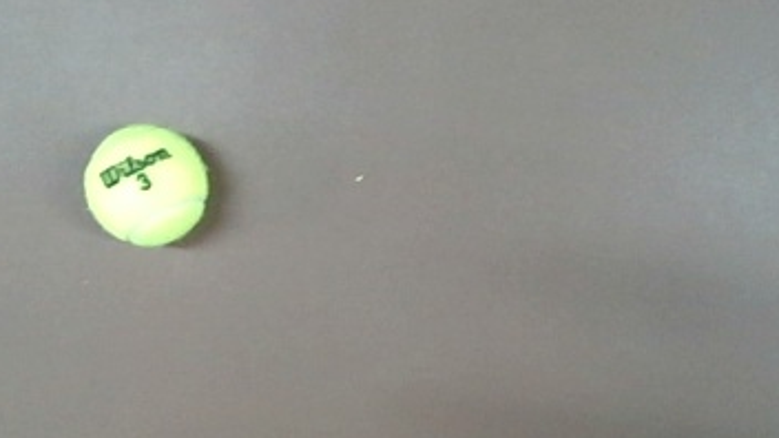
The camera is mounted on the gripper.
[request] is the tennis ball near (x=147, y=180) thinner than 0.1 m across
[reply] Yes.
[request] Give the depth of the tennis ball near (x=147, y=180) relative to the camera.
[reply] 0.467 m.
